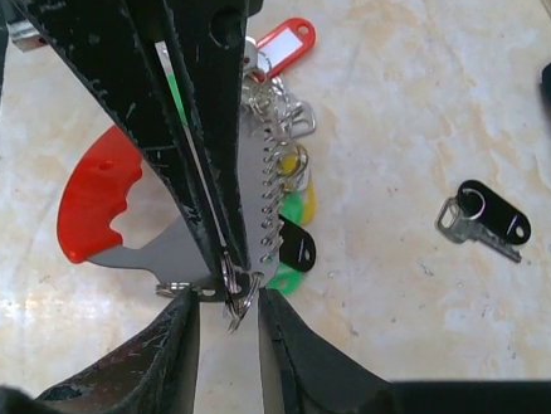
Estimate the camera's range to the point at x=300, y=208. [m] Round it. 0.26
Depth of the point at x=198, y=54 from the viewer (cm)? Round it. 11
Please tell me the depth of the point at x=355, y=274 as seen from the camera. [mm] 263
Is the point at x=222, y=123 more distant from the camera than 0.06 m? yes
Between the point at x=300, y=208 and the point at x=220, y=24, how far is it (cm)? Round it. 17
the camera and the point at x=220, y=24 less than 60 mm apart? no
